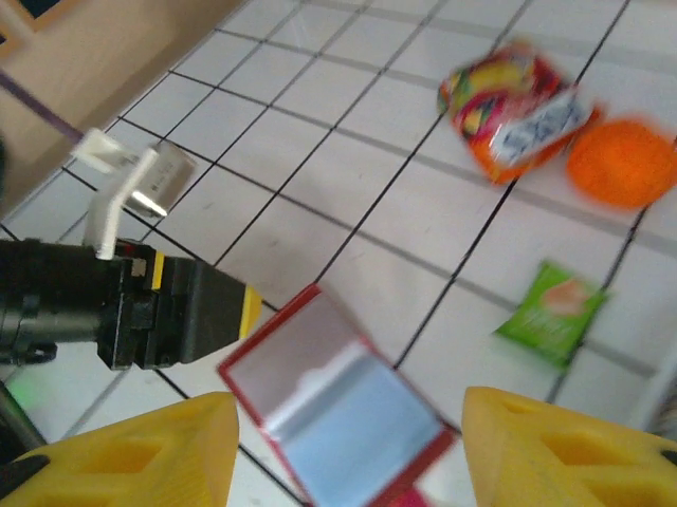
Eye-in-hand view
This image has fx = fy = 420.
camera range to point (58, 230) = 48.0 centimetres
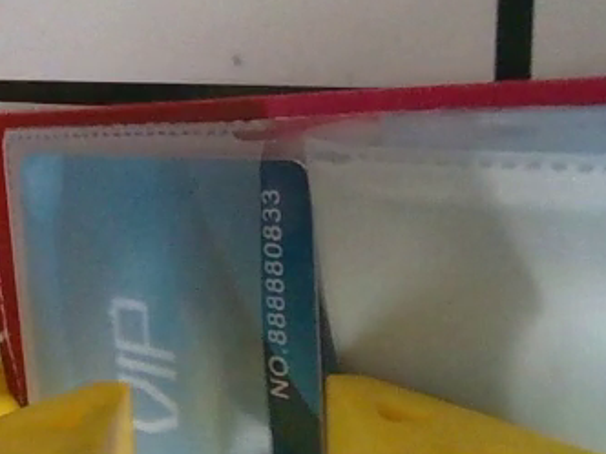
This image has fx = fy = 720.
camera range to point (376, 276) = 8.6 centimetres
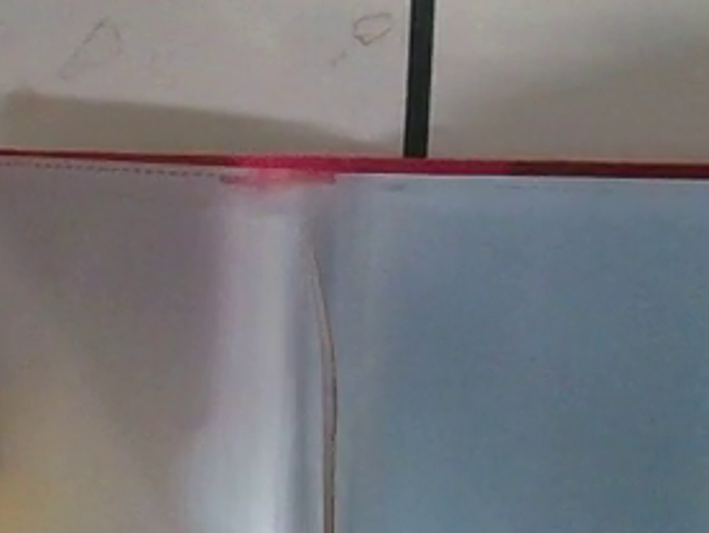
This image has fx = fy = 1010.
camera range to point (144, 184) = 15.1 centimetres
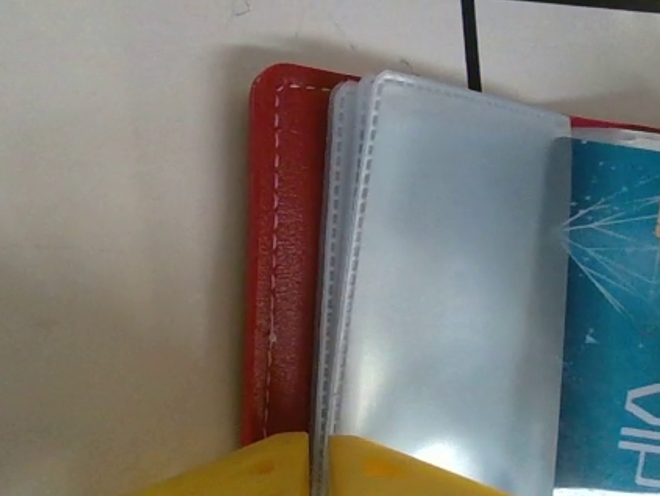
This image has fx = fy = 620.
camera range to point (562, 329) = 12.2 centimetres
